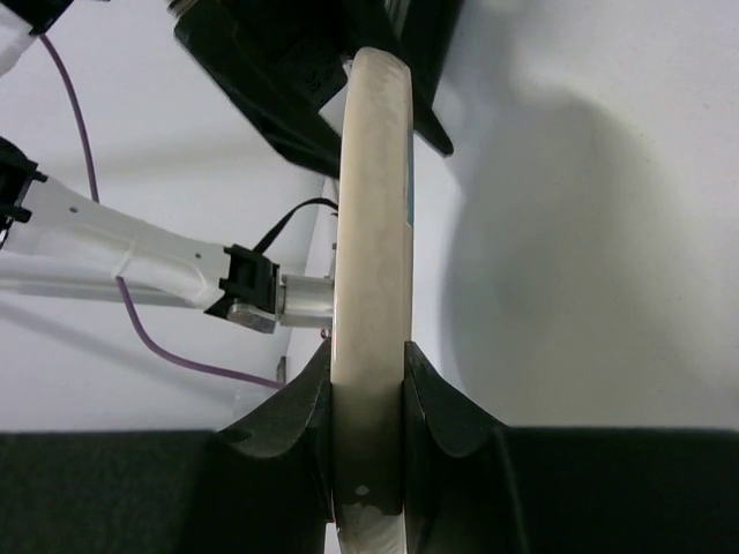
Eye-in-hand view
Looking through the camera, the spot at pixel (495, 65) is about 28.2 cm away.
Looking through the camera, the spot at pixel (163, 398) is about 116.6 cm away.
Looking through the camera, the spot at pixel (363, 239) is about 10.3 cm away.
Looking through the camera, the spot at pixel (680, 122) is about 15.5 cm away.
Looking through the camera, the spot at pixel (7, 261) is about 84.3 cm away.
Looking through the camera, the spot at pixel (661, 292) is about 15.6 cm away.
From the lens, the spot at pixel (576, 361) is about 19.1 cm away.
